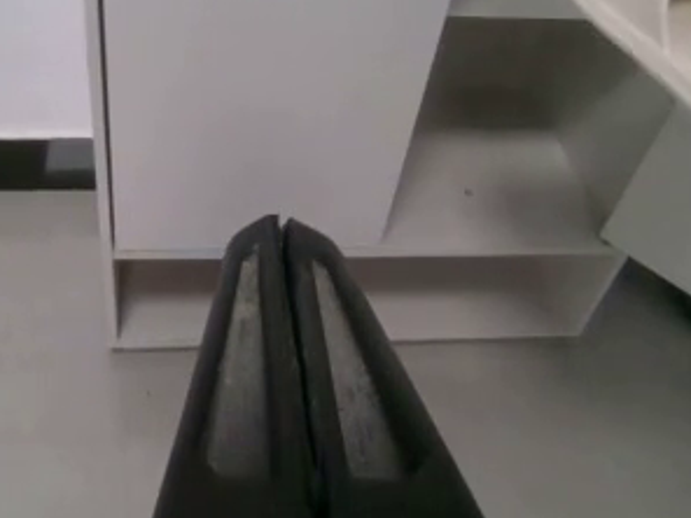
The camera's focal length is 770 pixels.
Query: How much further from the lens than point 283,5 is point 491,358? A rough figure will do.
Result: roughly 26 cm
Query: Measure point 533,246 to point 491,358, straight line. A rough figure will do.
Result: roughly 13 cm
Query: Measure point 512,325 to point 512,479, straight line. A rough figure will do.
Result: roughly 15 cm
Query: Please report the distance between the lens and point 465,304. A rough figure will do.
Result: roughly 73 cm
